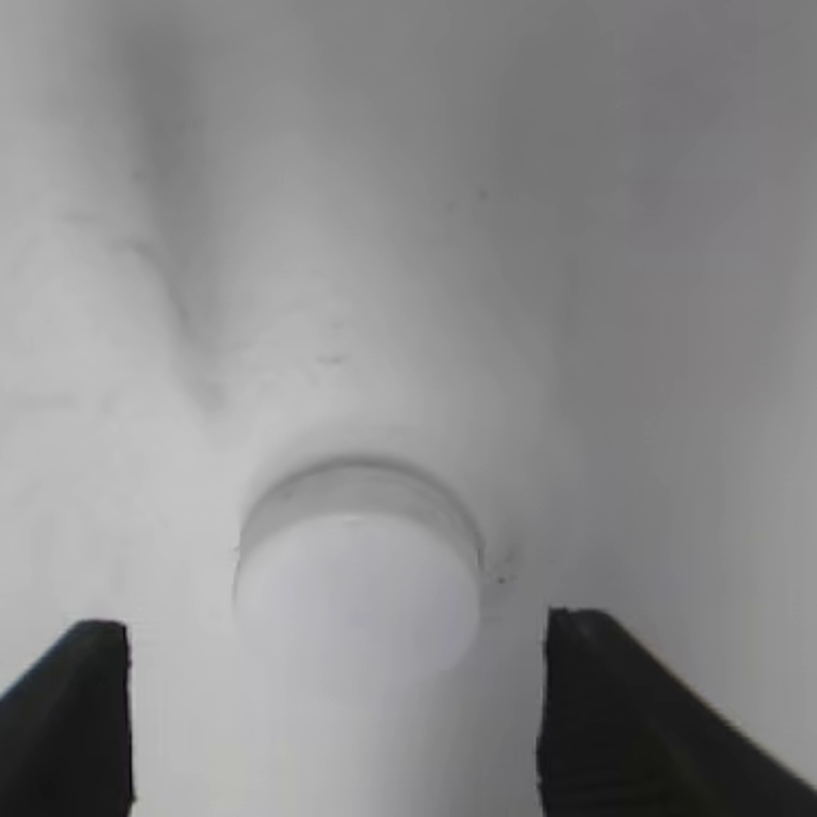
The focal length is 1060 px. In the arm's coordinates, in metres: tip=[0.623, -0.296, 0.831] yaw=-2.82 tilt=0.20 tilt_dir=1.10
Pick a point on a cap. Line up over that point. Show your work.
Cap: at (359, 582)
Where the gripper would land: (374, 494)
Error right in the image ≈ -0.002 m
Error up in the image ≈ -0.014 m
Image right, in the arm's axes = (cos(yaw), sin(yaw)) = (cos(-2.82), sin(-2.82)) = (-0.949, -0.316)
Image up, in the arm's axes = (-sin(yaw), cos(yaw)) = (0.316, -0.949)
Move = error right × image right + error up × image up = -0.002 × (-0.949, -0.316) + (-0.014) × (0.316, -0.949) = (-0.003, 0.014) m
Goal = tip + move = (0.623, -0.296) + (-0.003, 0.014) = (0.620, -0.282) m
Length of the move = √((-0.003)² + 0.014²) = 0.014 m
Lined up before moving (within 0.02 m)? 0.014 < 0.02, so yes
